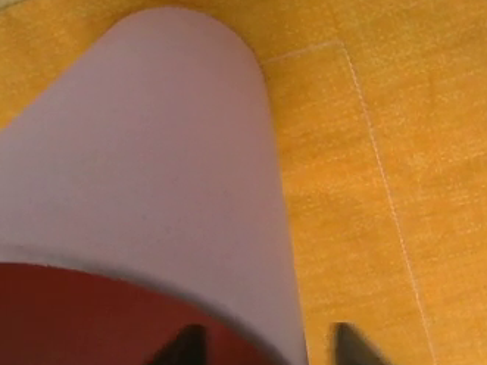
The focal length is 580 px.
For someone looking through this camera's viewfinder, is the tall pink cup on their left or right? left
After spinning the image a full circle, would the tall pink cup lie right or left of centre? left
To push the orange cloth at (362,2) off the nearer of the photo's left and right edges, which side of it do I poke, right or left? left
